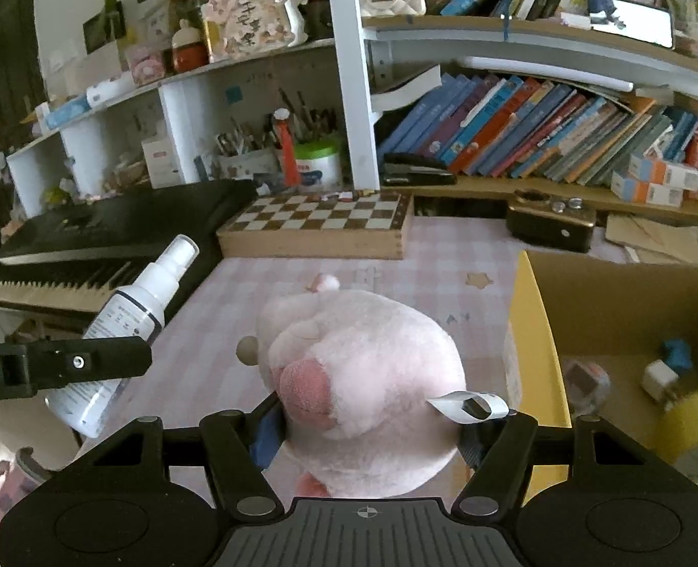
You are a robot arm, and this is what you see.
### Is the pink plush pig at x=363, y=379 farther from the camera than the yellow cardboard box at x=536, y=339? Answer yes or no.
no

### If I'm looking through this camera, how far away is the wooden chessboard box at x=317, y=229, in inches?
20.2 in

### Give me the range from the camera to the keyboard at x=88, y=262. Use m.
0.619 m

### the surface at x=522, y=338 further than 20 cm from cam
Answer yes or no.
yes

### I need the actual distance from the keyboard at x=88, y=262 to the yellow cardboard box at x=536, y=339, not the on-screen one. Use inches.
29.6 in

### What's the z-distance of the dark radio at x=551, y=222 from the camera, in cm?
47.1 cm

